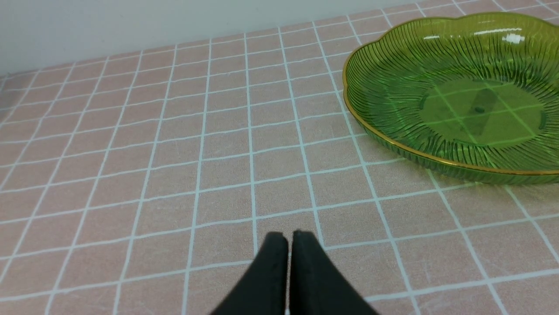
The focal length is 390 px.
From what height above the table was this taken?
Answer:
9.2 in
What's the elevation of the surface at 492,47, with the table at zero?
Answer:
1.0 in
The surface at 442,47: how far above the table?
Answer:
1.0 in
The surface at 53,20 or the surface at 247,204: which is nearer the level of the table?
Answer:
the surface at 247,204
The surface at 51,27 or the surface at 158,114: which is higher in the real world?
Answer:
the surface at 51,27
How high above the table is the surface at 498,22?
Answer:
1.8 in
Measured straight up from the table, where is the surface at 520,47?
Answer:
1.2 in
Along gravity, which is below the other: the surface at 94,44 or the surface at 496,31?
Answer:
the surface at 94,44
